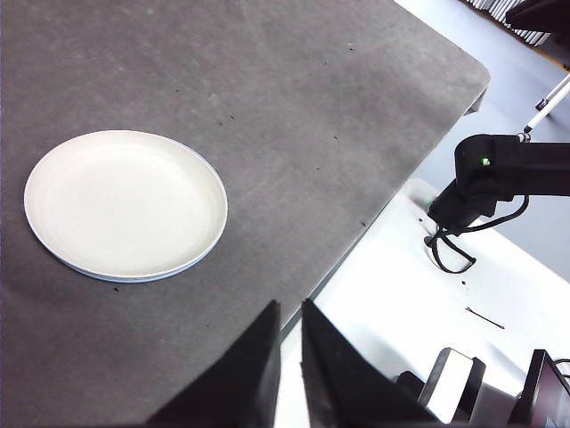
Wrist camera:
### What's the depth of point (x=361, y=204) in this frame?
Estimated at 22.9 in.

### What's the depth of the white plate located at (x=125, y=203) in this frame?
Estimated at 18.4 in.

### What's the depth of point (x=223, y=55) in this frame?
Estimated at 26.5 in.

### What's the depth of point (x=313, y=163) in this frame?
Estimated at 23.5 in.

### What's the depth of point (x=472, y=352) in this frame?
Estimated at 19.4 in.

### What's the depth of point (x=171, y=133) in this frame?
Estimated at 21.6 in.

